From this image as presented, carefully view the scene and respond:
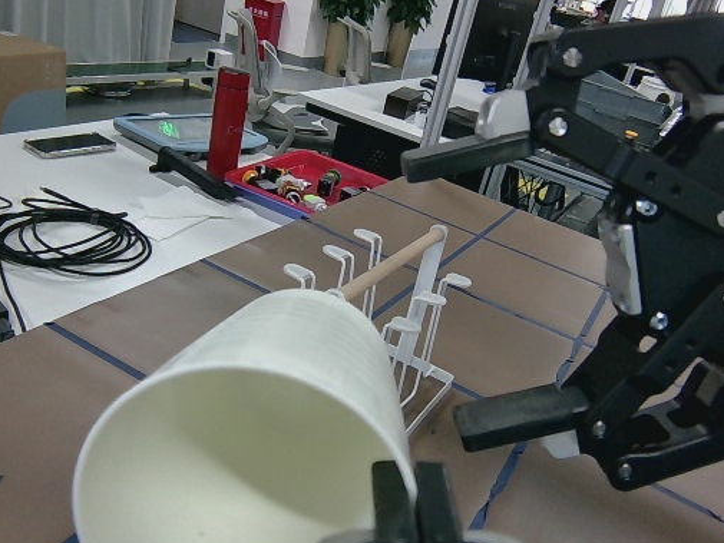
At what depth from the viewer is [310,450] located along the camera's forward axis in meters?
0.212

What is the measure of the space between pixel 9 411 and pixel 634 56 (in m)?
0.575

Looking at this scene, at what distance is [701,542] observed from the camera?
62.7 centimetres

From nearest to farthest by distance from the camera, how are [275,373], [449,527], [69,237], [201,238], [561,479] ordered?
[449,527]
[275,373]
[561,479]
[69,237]
[201,238]

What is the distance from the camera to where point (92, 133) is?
1.411m

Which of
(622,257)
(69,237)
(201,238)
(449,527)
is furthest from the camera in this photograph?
(201,238)

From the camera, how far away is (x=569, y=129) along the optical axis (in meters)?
0.195

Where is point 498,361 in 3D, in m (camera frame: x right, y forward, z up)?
(0.171, 0.830, -0.113)

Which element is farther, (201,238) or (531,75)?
(201,238)

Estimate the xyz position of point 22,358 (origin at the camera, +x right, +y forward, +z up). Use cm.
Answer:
(-32.6, 64.1, -8.4)

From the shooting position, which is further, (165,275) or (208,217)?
(208,217)

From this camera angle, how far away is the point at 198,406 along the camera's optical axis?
0.651ft

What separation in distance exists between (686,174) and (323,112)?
2030 millimetres

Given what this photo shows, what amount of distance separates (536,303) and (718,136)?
83.0 cm

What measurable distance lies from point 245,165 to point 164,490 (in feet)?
4.115

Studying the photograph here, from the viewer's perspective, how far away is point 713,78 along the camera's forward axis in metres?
0.196

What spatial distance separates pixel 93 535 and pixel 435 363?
2.156ft

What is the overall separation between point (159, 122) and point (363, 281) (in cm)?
110.2

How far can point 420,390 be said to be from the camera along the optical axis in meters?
0.741

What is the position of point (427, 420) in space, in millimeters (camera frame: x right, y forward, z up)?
(69, 697, -156)

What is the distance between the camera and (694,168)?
202mm

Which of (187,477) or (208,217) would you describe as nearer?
(187,477)

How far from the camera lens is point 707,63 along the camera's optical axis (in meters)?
0.195
